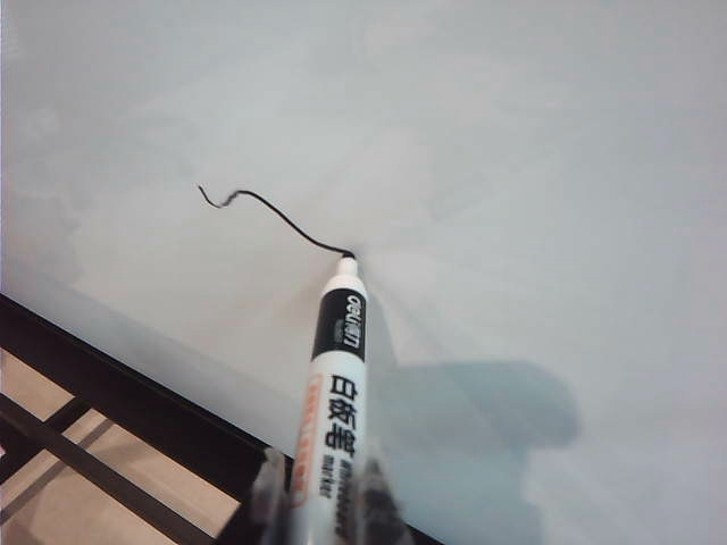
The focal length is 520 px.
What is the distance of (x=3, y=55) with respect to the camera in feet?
1.056
